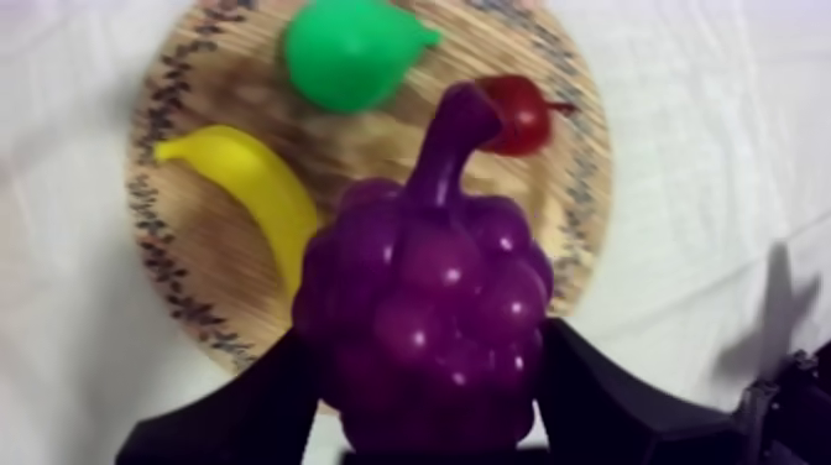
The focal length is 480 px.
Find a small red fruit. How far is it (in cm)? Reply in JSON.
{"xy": [523, 109], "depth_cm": 25.8}
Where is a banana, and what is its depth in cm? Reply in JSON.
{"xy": [229, 157], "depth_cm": 25.3}
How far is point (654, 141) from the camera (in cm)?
32.6
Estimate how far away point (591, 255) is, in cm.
32.2
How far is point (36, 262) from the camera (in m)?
0.274
